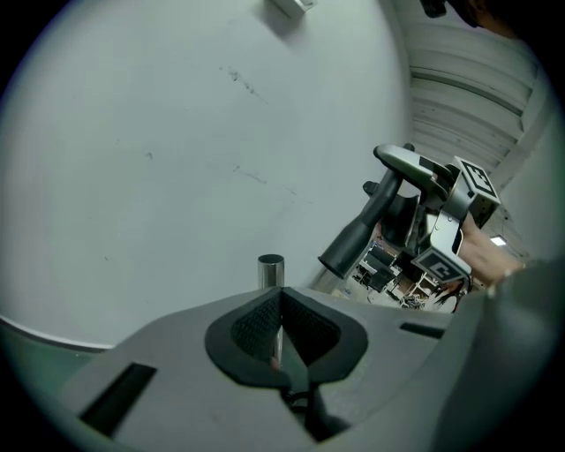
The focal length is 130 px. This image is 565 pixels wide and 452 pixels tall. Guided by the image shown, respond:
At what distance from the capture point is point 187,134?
17.1 centimetres

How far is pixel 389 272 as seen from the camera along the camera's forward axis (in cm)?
273.2

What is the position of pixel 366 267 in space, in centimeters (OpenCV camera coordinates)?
(230.2, 116.5, 318.1)

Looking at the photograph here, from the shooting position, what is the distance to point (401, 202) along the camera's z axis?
0.167 metres

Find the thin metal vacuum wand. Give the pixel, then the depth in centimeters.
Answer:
(271,269), 13.7 centimeters

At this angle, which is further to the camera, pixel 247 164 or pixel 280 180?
pixel 280 180

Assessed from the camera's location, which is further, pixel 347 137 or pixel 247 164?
pixel 347 137

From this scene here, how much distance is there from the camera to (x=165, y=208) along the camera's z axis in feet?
0.671

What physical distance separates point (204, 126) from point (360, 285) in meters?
2.019

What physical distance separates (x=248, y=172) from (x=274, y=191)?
9.2 centimetres

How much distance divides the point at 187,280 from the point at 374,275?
12.673 feet

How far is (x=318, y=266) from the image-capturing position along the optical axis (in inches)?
35.72

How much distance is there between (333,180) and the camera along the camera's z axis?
50.0 cm

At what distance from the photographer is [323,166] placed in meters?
0.422

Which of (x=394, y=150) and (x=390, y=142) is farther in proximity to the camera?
(x=390, y=142)

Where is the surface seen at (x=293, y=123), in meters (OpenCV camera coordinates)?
(0.028, -0.246, 0.277)

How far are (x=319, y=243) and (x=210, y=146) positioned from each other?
64.9cm

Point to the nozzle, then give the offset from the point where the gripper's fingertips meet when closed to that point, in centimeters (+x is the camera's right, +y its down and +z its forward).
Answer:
(359, 231), offset (8.0, -4.5, 2.8)

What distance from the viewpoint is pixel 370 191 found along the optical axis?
0.653ft
